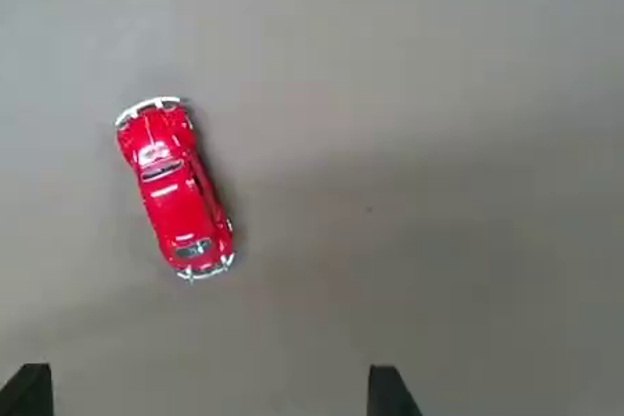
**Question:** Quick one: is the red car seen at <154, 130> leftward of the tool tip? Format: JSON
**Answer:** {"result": true}

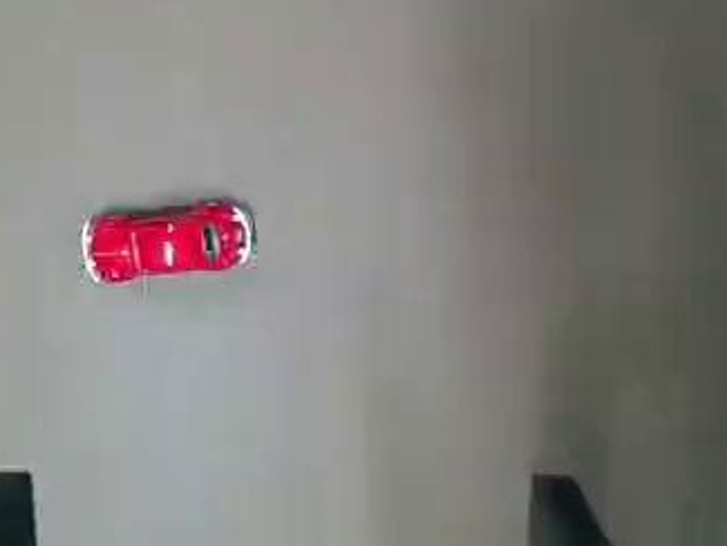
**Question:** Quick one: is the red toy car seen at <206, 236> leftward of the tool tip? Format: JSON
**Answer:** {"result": true}

